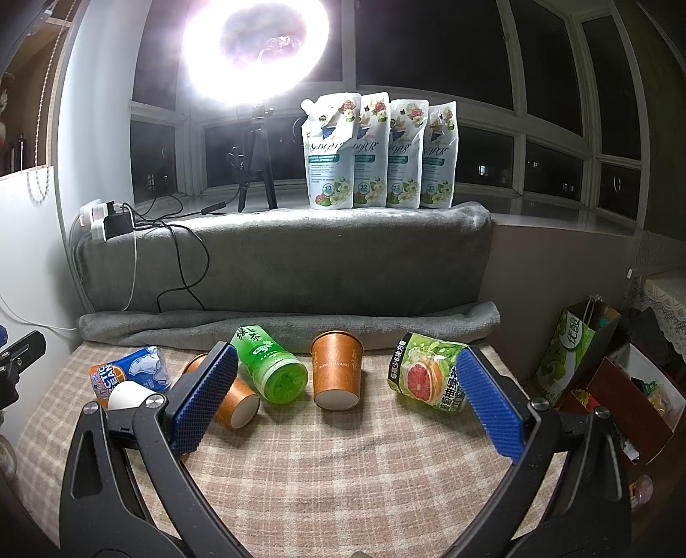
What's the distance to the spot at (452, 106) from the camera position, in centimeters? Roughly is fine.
40 cm
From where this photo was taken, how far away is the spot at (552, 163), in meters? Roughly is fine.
1.07 m
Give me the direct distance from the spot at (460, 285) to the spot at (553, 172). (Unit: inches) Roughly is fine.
53 in
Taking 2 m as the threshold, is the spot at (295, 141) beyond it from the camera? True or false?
false
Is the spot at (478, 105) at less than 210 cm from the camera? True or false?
true
